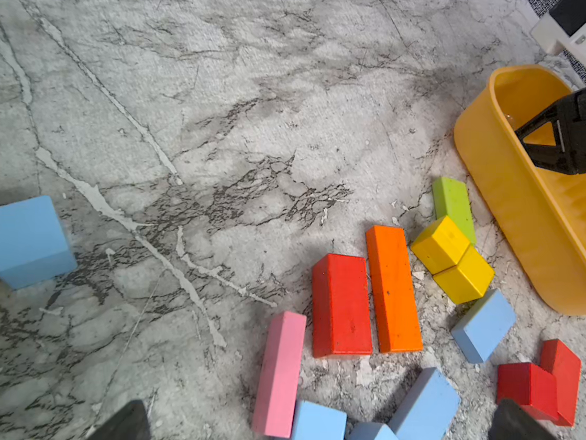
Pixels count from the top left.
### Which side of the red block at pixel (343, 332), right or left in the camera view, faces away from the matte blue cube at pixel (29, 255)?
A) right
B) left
A

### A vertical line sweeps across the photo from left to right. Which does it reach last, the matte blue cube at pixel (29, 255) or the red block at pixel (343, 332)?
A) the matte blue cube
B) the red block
B

